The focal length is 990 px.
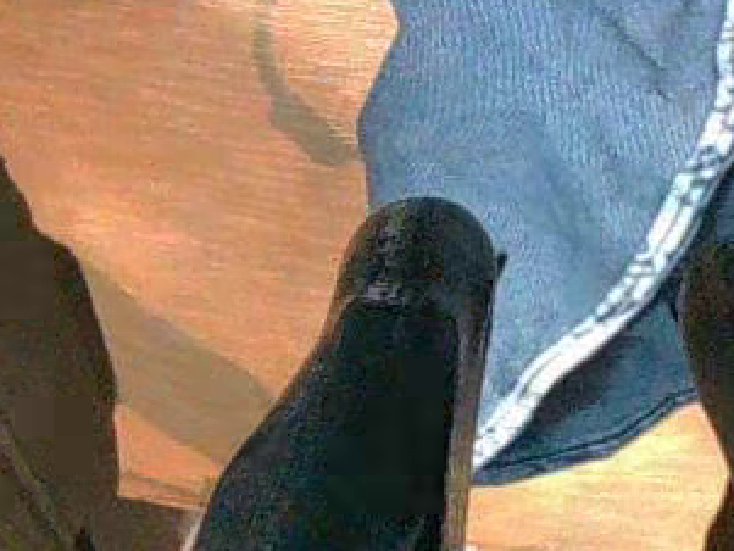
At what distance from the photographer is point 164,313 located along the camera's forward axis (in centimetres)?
47.8

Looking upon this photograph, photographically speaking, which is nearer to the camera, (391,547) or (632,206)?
(391,547)

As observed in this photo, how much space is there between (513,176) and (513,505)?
0.23m

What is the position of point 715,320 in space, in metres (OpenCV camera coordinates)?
(0.035, 0.005, 0.096)

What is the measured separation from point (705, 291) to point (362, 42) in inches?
10.61

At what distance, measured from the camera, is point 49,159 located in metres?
0.43

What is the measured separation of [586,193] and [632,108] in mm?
29

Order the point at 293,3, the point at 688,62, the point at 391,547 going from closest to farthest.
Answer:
the point at 391,547, the point at 688,62, the point at 293,3

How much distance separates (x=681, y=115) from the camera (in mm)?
275

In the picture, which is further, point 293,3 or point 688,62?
point 293,3

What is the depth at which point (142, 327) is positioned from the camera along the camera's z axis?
492mm

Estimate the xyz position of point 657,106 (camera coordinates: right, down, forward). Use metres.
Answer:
(0.085, -0.050, 0.277)

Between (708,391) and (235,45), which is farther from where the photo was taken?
(235,45)

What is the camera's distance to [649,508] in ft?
1.53

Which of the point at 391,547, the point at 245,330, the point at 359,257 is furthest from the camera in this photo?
the point at 245,330

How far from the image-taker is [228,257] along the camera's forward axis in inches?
17.13

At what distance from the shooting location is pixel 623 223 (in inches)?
11.05

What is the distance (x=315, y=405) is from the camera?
0.224 feet

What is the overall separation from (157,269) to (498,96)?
8.48 inches

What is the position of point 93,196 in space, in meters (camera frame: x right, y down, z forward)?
(-0.115, -0.035, 0.440)

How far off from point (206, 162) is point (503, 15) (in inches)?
6.27

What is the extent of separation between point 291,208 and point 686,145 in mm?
179

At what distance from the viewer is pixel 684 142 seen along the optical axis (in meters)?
0.27
